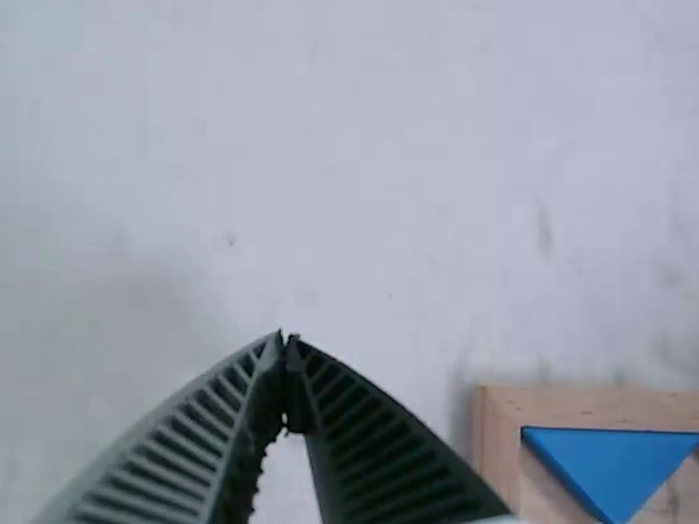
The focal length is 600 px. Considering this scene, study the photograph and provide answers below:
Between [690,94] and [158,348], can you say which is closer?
[158,348]

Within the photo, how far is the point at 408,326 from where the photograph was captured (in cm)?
16.7

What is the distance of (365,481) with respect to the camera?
9.1 cm

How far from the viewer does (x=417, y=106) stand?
0.174 meters

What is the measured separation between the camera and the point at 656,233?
17.6cm

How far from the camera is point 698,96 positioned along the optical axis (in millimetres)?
182

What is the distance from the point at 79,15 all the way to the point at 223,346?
0.339 feet

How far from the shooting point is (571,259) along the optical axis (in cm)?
17.3

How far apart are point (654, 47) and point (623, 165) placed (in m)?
0.038

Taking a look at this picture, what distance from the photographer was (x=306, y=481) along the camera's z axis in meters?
0.159

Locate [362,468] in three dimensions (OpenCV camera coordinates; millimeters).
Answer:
(2, 31, 93)

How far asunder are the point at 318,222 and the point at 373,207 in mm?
16

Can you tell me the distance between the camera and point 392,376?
6.48 inches

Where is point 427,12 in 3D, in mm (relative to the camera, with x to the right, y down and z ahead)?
(23, -73, 178)

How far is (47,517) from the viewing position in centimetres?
8.0

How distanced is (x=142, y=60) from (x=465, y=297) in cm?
11.3

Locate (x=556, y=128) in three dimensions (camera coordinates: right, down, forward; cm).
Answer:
(6.0, -3.8, 17.7)

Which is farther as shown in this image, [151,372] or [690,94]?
[690,94]

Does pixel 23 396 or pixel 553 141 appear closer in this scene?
pixel 23 396

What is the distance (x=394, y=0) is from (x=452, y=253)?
0.250 ft

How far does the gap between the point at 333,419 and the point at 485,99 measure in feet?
0.366
